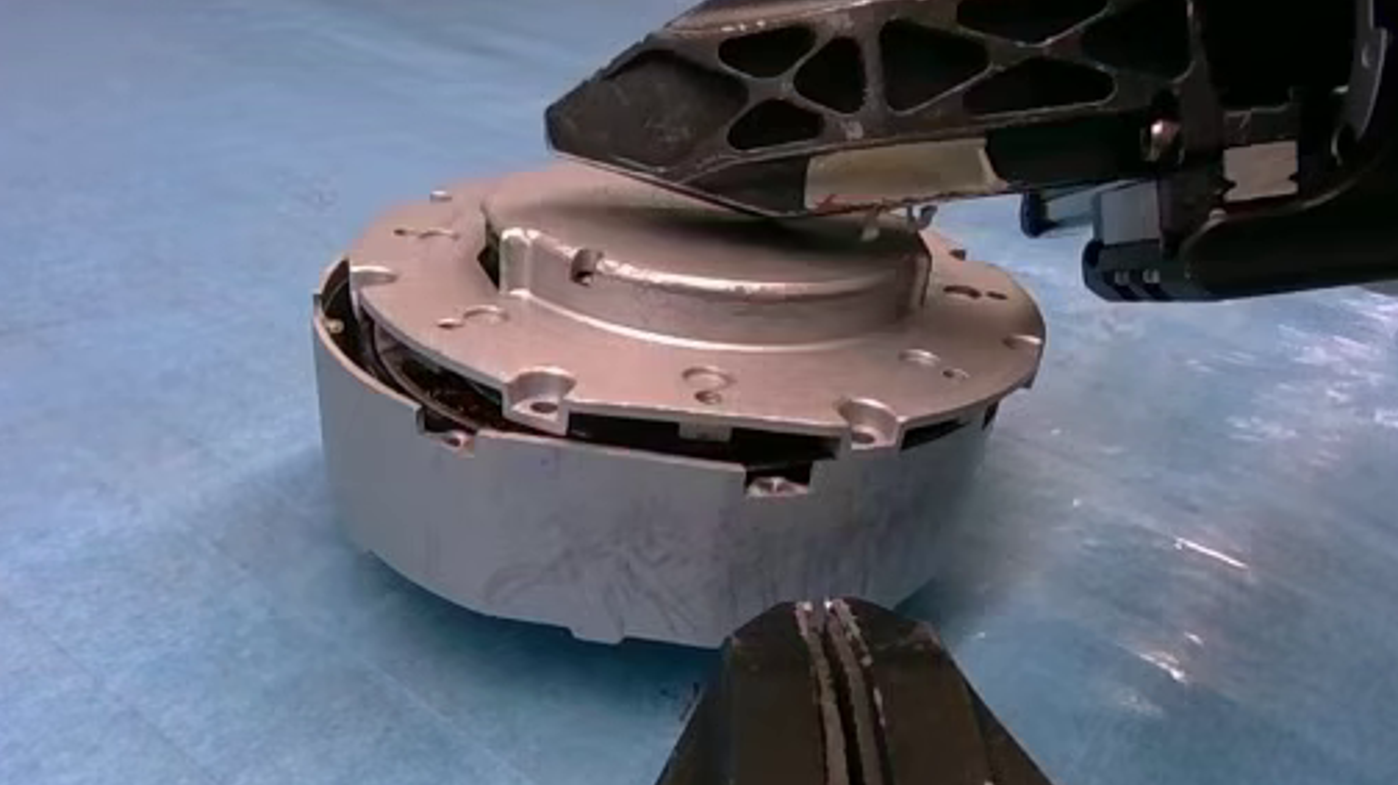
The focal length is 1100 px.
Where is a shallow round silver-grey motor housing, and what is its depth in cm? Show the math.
Location: (628, 411)
Endpoints: (318, 359), (975, 467)
Size in the image = √((975 - 318)² + (467 - 359)²) = 666 px
Real size ≈ 8.2 cm
Distance from the camera = focal length × real size / size in the image = 1100 × 8.2 / 666 = 13.5 cm
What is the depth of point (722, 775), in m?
0.070
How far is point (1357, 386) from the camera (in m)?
0.283
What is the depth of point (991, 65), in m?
0.122
